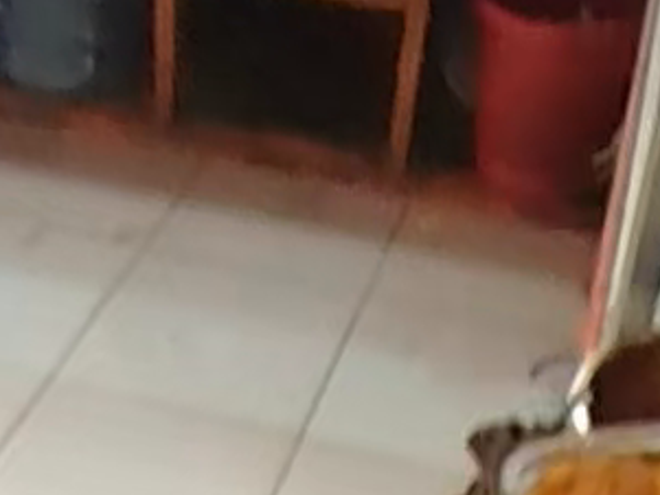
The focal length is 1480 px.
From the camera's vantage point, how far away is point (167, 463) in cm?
230.5

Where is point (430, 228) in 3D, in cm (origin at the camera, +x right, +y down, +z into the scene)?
(19.0, -3.5, 279.7)

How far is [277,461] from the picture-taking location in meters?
2.313

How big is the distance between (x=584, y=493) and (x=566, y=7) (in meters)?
1.785

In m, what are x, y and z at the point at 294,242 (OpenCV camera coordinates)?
(-0.064, -0.010, 2.777)

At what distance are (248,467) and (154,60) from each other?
37.33 inches

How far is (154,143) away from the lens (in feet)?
9.593

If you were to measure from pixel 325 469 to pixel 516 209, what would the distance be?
675 millimetres

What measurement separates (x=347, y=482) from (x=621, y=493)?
1507 millimetres

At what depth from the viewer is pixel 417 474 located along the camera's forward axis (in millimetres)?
2300

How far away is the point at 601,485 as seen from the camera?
80.7cm

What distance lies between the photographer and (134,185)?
286.8 cm

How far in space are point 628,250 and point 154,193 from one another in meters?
1.686

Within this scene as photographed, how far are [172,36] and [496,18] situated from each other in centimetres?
64.6

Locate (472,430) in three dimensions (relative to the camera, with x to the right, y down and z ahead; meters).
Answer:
(0.228, 0.294, 2.358)

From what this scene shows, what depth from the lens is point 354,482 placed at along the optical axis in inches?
90.05

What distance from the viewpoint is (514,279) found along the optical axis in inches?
107.12

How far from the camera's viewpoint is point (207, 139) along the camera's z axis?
292.3 cm
